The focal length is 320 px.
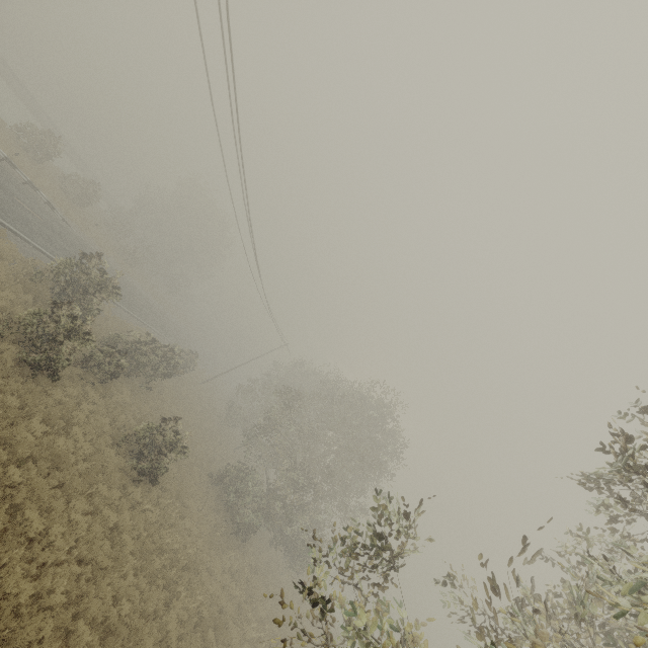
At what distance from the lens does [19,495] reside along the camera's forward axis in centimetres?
841

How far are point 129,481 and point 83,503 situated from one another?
9.10 ft

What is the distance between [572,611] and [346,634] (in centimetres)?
519

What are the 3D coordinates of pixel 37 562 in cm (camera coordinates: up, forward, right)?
(-609, 828, -731)

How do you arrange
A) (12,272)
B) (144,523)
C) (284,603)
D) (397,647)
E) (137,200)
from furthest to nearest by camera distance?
1. (137,200)
2. (12,272)
3. (144,523)
4. (284,603)
5. (397,647)

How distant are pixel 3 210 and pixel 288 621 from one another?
2980 cm

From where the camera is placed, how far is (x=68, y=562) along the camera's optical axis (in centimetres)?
923

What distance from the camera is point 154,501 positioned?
47.1 ft

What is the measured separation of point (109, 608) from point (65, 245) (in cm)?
2303

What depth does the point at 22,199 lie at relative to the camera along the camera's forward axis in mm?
20500

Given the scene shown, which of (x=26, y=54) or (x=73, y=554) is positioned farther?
(x=26, y=54)

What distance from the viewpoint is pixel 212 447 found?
2872 cm

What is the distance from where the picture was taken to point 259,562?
75.3 ft

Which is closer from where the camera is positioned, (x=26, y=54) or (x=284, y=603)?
(x=284, y=603)

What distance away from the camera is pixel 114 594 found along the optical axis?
10.0 m

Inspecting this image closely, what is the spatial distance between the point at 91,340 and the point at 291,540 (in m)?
18.6

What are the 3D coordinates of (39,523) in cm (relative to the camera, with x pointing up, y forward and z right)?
(-563, 912, -800)

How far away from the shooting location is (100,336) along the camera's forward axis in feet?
65.3

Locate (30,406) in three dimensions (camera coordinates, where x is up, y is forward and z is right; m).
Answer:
(-2.81, 11.02, -9.97)

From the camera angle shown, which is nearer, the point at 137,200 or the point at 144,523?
the point at 144,523

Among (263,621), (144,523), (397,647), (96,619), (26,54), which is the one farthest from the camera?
(26,54)
